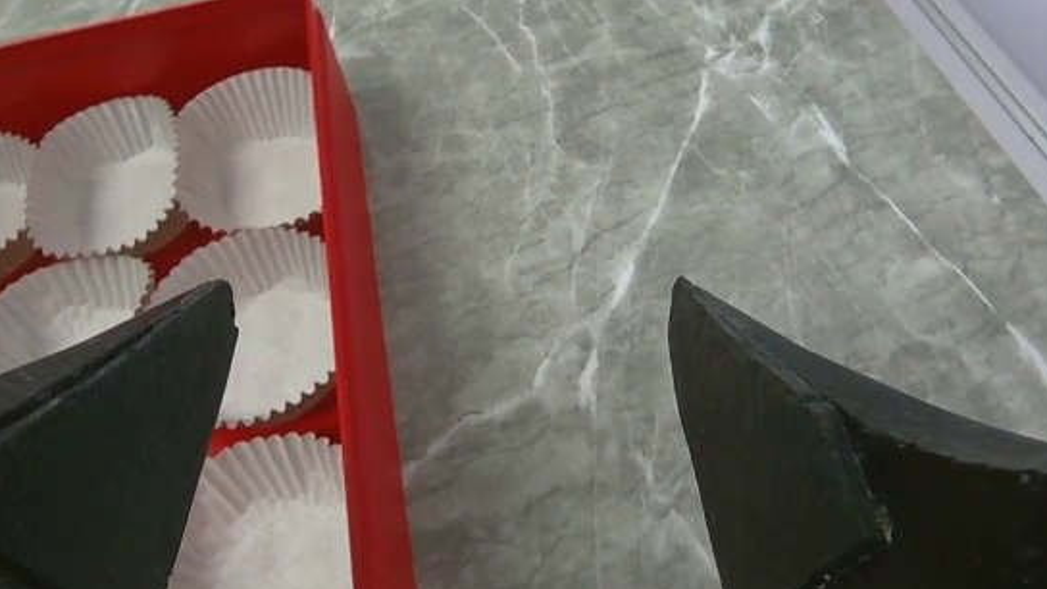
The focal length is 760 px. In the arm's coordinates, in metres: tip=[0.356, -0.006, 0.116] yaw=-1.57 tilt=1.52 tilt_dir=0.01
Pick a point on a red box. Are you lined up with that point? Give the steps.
Red box: at (16, 87)
Spot straight below the gripper: (503, 475)
Error right in the picture ≈ -0.195 m
Error up in the picture ≈ 0.149 m
Picture right, in the arm's axes = (cos(yaw), sin(yaw)) = (cos(-1.57), sin(-1.57)) = (0.001, -1.000)
Picture up, in the arm's axes = (-sin(yaw), cos(yaw)) = (1.000, 0.001)
Move = error right * picture right + error up * picture up = -0.195 * (0.001, -1.000) + 0.149 * (1.000, 0.001) = (0.149, 0.195) m
Goal = tip + move = (0.356, -0.006) + (0.149, 0.195) = (0.505, 0.189) m
Length of the move = sqrt(0.149^2 + 0.195^2) = 0.245 m
Lined up (within 0.02 m)? 0.245 >= 0.02, so no
